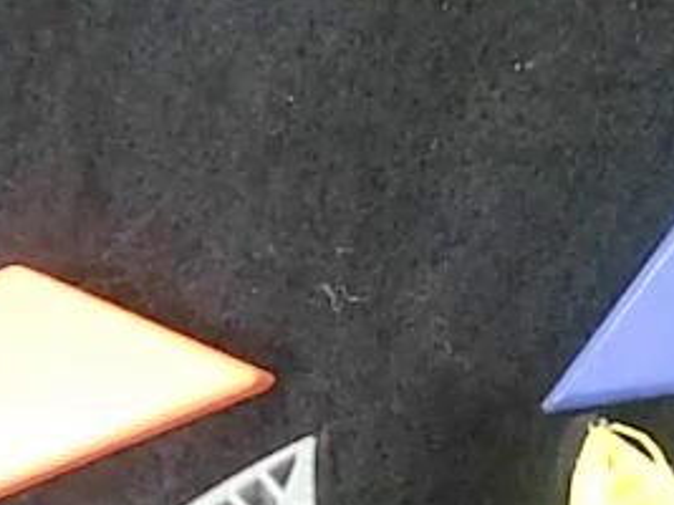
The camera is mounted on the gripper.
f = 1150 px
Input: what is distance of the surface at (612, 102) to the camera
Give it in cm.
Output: About 14.5 centimetres.
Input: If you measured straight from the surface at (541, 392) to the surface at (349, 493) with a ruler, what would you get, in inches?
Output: About 1.1 inches.
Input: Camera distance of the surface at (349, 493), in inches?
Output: About 5.8 inches.
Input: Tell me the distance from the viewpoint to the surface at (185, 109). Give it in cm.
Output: About 15.7 centimetres.
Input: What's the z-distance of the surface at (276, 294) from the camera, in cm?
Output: About 15.2 centimetres.
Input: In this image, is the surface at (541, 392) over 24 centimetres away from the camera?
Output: No.
